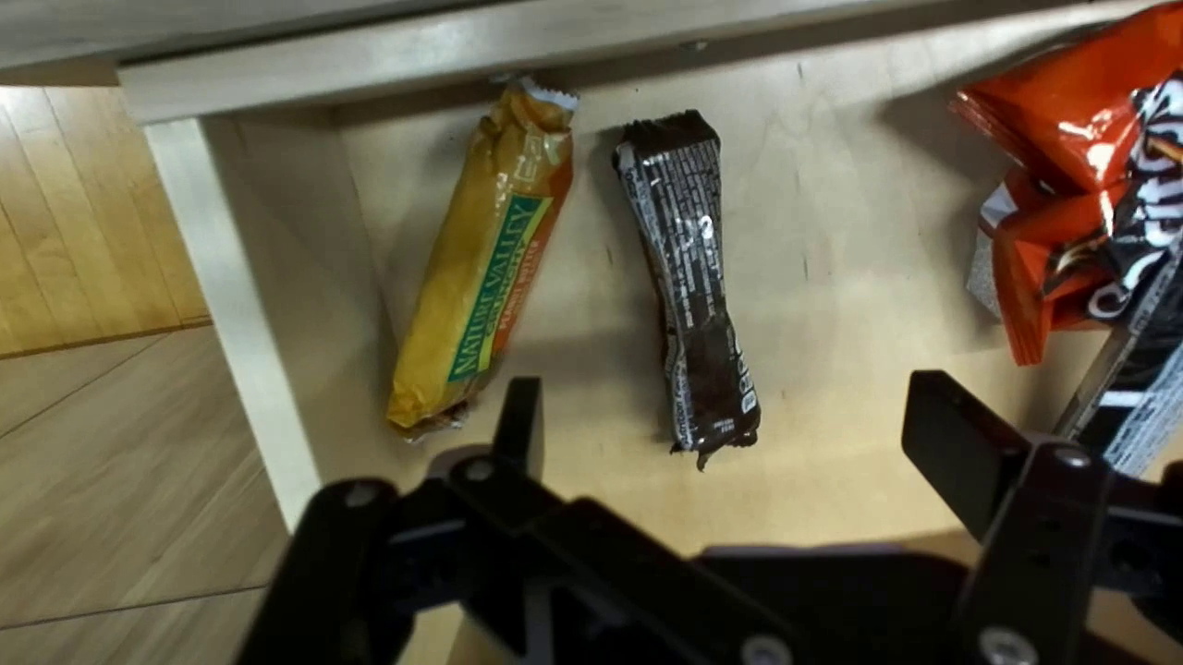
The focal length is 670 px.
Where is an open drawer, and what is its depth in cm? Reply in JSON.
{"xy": [296, 276], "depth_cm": 18.3}
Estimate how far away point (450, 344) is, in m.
0.221
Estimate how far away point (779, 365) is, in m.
0.271
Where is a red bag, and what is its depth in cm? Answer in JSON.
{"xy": [1077, 115], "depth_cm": 19.4}
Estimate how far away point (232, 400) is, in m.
0.617
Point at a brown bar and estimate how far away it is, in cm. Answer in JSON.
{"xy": [694, 296], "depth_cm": 20.0}
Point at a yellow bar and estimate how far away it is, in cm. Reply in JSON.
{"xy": [486, 267], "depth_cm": 21.2}
